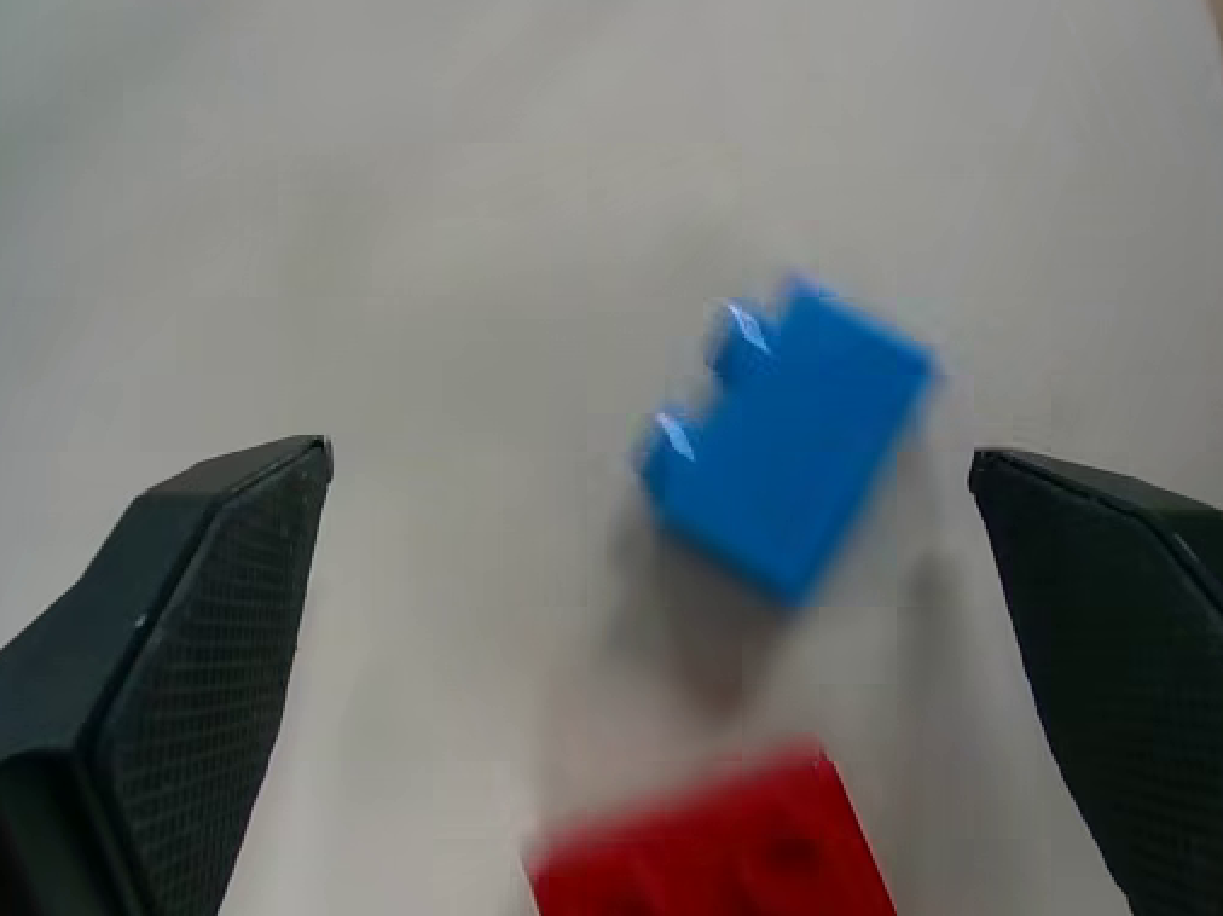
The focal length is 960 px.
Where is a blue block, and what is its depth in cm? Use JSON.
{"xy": [786, 441], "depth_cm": 10.9}
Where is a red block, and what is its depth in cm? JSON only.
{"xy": [733, 897], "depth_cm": 8.9}
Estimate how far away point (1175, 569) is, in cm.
7.0
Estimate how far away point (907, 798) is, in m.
0.103
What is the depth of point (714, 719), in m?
0.113
